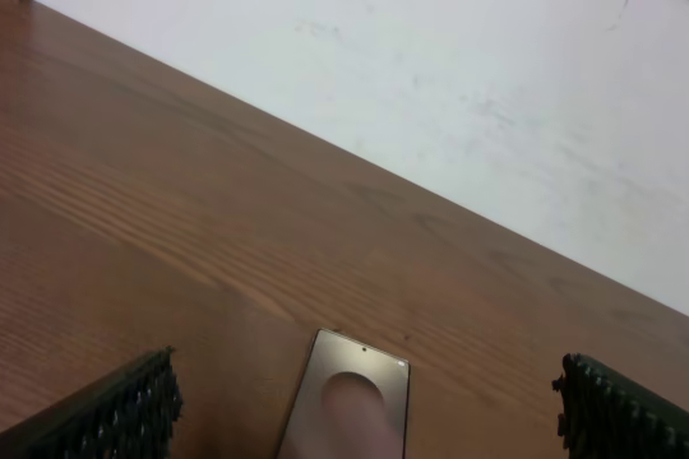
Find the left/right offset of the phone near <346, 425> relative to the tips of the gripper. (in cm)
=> Best guess: 2.1 centimeters left.
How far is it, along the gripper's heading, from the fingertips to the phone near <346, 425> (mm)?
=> 114 millimeters more.
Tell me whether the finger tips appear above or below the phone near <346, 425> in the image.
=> The finger tips appear above the phone near <346, 425> in the image.
